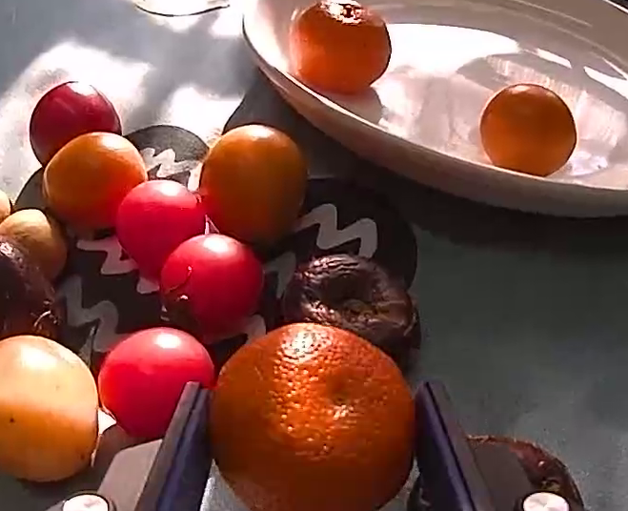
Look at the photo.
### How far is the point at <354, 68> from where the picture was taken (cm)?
24.3

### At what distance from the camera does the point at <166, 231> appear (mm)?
182

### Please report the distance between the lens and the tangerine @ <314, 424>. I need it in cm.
10.5

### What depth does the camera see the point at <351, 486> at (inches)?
4.1

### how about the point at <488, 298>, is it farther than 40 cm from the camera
no

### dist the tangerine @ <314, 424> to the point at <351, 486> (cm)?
1.4

